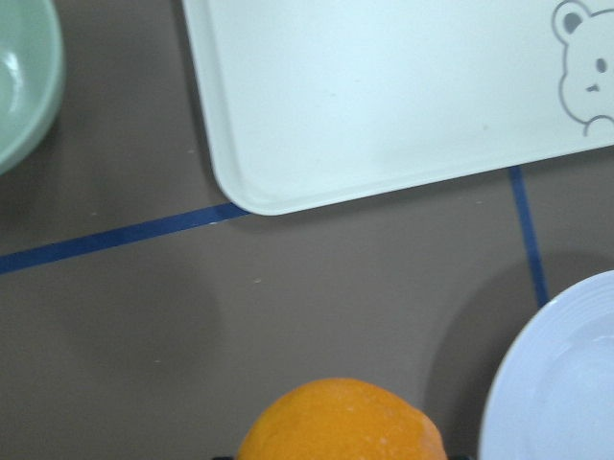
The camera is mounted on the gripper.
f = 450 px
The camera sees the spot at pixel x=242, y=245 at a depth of twenty-eight centimetres.
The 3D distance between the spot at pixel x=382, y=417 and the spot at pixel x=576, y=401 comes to twenty-four centimetres.
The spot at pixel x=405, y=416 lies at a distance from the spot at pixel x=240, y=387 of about sixteen centimetres.
